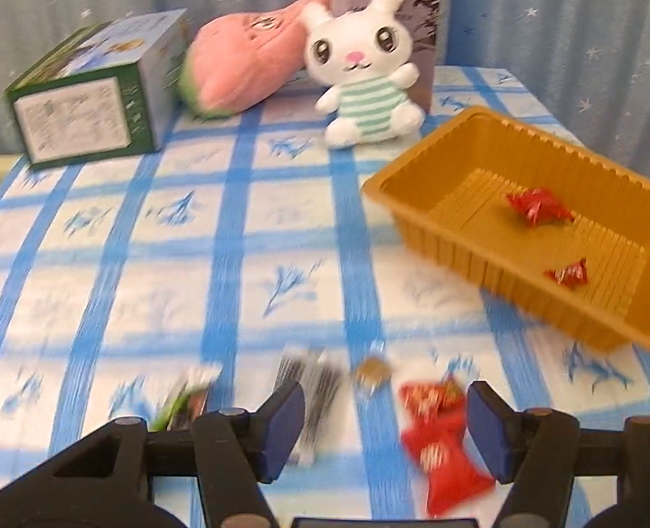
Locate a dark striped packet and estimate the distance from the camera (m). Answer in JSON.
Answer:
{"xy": [316, 381], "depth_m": 0.320}

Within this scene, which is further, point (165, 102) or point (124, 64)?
point (165, 102)

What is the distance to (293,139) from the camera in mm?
580

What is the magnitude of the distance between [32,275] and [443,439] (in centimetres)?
42.0

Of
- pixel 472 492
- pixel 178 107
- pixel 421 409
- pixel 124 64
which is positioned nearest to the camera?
pixel 472 492

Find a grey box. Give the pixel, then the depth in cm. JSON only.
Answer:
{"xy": [424, 49], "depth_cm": 55.8}

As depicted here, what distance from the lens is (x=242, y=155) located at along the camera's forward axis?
560 millimetres

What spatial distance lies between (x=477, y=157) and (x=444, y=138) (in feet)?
0.244

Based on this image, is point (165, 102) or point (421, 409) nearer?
point (421, 409)

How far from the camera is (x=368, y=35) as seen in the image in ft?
1.595

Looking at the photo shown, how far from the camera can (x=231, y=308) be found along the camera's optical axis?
0.395m

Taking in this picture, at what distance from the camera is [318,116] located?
62.6 cm

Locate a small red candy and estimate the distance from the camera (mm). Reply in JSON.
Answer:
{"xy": [568, 272], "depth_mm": 377}

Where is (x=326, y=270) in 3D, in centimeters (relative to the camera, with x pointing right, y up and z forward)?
(0.1, -0.5, 42.2)

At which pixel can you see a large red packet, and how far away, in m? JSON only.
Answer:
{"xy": [537, 207], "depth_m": 0.424}

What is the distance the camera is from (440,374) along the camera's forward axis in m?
0.343

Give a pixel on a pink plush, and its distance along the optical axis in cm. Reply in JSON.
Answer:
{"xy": [246, 57], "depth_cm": 56.5}

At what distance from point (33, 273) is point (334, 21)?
16.91 inches

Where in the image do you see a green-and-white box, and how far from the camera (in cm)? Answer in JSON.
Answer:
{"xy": [92, 95], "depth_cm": 50.9}

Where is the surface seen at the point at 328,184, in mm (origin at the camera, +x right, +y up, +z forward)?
(3, 86, 509)

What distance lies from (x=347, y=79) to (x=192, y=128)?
0.757 feet

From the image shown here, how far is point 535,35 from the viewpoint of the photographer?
710 mm

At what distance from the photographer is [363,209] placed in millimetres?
477
